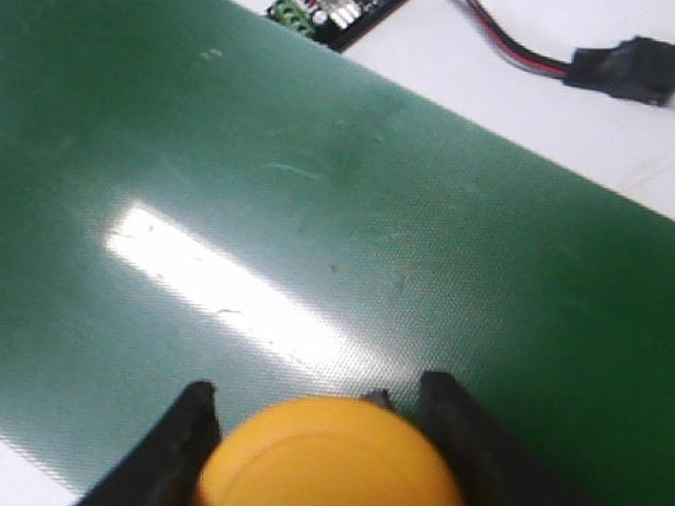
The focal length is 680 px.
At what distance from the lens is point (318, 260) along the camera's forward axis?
0.628 ft

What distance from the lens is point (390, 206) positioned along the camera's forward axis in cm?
19.2

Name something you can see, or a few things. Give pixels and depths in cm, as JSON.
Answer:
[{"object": "yellow button", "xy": [331, 495], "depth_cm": 9.0}, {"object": "small circuit board", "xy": [339, 2], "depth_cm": 27.7}]

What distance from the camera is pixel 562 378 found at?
179mm

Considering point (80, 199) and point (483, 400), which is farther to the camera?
point (80, 199)

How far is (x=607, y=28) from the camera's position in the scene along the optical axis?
0.273m

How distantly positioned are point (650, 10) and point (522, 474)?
24.8 cm

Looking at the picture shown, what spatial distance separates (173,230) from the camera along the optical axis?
0.197 m

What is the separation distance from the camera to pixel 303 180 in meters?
0.197

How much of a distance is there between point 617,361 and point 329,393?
74 mm

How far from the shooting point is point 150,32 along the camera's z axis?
211 millimetres

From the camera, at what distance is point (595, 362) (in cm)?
17.9

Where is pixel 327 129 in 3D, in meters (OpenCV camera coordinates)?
(-0.003, -0.036, 0.199)

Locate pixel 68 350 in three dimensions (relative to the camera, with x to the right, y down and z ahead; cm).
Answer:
(-7.7, 2.8, 19.3)

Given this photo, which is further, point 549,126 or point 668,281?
point 549,126

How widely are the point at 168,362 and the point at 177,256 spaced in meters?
0.030

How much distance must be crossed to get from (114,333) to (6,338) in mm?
33

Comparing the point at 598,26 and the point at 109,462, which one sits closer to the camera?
the point at 109,462
